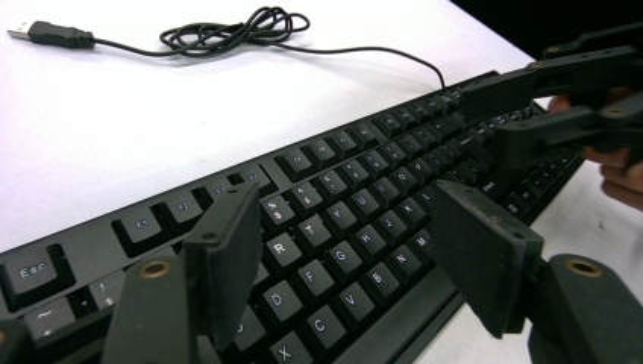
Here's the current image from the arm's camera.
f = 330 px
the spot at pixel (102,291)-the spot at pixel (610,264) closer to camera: The spot at pixel (102,291)
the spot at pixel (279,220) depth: 6.3 inches
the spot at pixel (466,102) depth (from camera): 7.9 inches
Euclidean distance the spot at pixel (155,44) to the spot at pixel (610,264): 15.2 inches
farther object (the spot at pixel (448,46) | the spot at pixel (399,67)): The spot at pixel (448,46)
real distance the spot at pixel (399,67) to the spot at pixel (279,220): 9.7 inches
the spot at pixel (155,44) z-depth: 9.8 inches
